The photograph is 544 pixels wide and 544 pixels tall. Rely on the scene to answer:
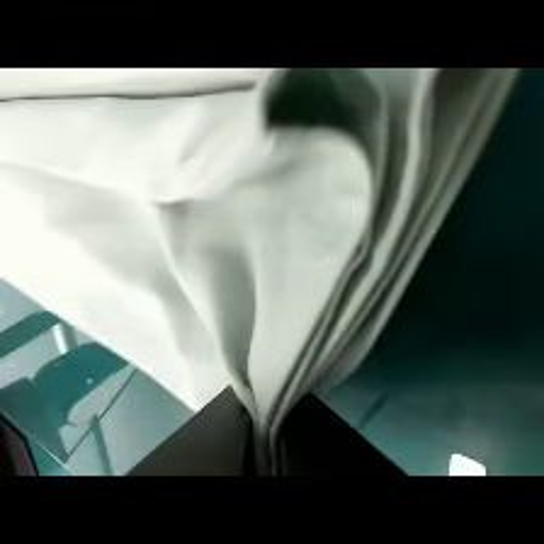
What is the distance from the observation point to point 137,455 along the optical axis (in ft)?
1.07

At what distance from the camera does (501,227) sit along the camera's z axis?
13.8 centimetres

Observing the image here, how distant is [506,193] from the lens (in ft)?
0.44

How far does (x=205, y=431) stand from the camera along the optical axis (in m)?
0.12

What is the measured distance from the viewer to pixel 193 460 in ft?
0.36
